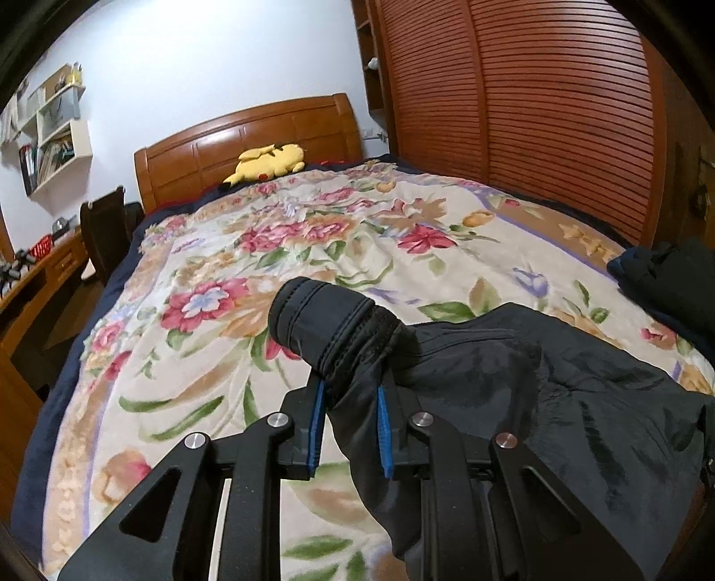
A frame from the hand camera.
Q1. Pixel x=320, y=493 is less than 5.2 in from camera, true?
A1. No.

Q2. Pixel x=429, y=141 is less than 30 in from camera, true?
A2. No.

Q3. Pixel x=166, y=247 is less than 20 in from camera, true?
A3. No.

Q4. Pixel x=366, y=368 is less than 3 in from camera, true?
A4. No.

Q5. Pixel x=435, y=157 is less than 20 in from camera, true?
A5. No.

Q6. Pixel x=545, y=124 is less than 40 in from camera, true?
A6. Yes.

